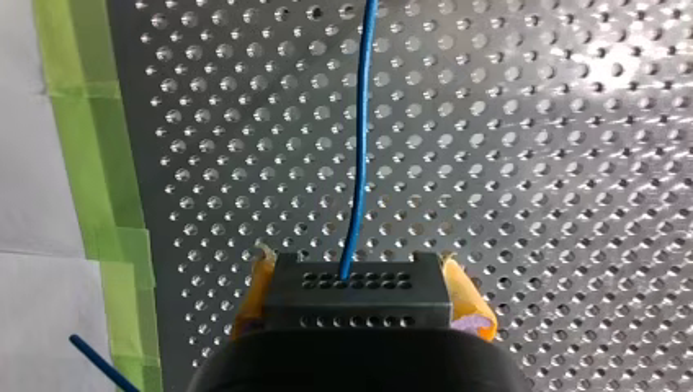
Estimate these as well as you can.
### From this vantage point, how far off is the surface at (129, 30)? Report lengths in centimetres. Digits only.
31.6

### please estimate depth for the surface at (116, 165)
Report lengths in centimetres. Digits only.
34.4

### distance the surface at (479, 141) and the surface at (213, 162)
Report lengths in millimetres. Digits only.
179

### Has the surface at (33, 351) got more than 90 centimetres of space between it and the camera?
No

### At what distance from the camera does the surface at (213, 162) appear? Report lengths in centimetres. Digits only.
33.7

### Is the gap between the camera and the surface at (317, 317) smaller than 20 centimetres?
Yes

